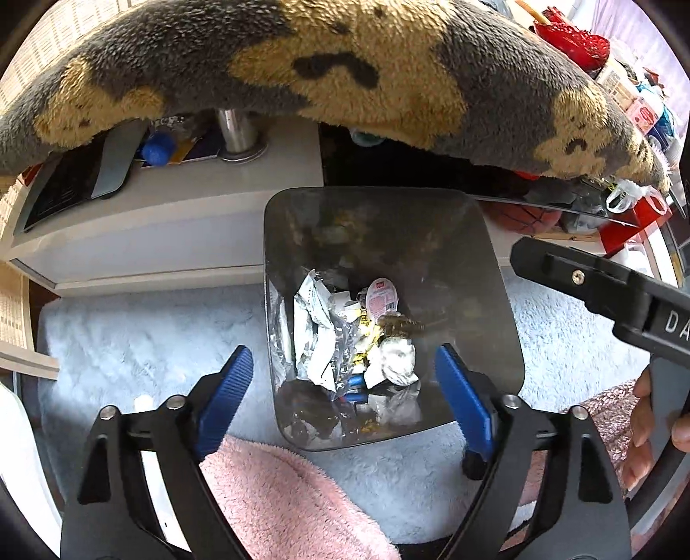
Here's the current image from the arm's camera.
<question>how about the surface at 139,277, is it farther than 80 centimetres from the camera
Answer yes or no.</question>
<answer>no</answer>
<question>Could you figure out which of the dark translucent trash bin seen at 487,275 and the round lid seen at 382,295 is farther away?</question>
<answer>the round lid</answer>
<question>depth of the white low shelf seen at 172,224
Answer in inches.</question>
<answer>8.7 inches</answer>
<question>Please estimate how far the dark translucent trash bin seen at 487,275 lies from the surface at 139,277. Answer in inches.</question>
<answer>18.6 inches</answer>
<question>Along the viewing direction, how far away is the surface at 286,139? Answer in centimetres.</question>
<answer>23.1 centimetres</answer>
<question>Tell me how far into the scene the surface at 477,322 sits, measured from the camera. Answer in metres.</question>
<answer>0.229 metres</answer>
